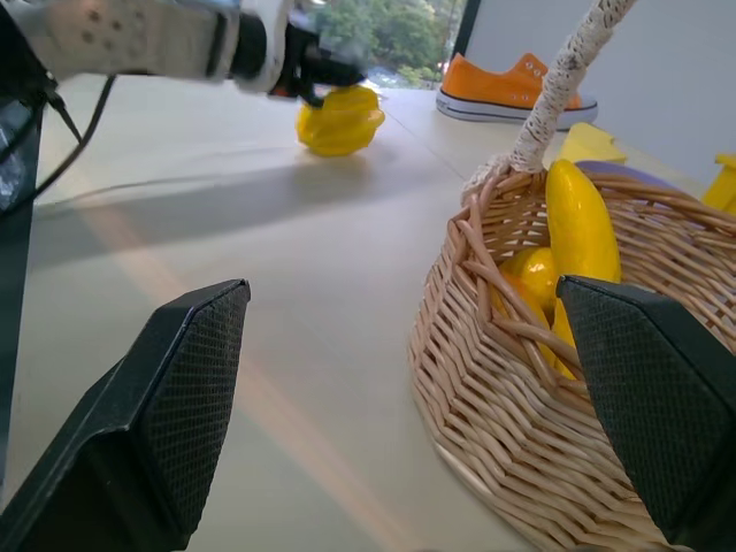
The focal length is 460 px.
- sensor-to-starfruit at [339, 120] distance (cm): 43.1
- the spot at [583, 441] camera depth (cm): 15.0
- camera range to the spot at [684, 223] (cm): 26.1
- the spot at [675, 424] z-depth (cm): 6.5
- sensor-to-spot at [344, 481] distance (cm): 20.6
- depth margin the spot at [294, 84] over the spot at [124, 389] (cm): 32.7
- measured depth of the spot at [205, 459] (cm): 7.2
